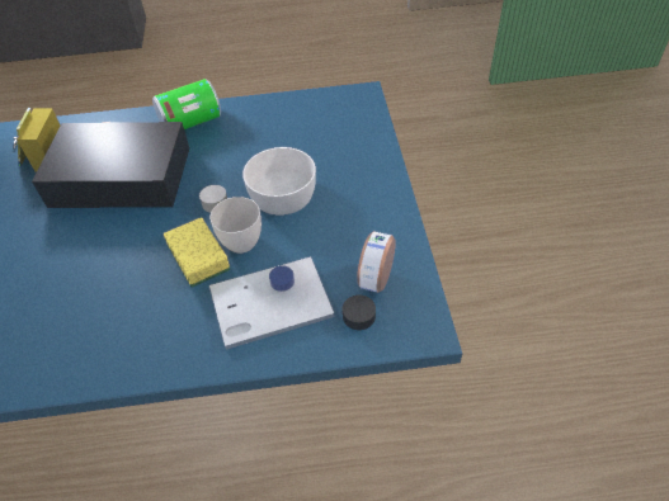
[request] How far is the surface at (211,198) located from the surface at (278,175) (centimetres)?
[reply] around 13cm
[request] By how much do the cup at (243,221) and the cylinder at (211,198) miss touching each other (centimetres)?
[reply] around 5cm
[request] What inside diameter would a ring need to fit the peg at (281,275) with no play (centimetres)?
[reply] around 4cm
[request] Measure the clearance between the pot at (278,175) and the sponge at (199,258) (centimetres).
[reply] around 9cm
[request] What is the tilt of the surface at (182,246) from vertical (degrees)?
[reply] around 90°
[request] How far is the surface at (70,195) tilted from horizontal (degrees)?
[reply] around 90°
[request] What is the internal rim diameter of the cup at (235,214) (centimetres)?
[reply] around 7cm
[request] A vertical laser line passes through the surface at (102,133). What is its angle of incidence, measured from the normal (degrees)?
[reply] around 0°
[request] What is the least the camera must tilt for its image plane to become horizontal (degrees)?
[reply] around 41°
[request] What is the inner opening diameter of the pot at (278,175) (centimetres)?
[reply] around 12cm
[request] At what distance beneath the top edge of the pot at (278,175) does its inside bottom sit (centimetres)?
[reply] around 5cm
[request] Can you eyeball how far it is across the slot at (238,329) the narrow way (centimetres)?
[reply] around 2cm
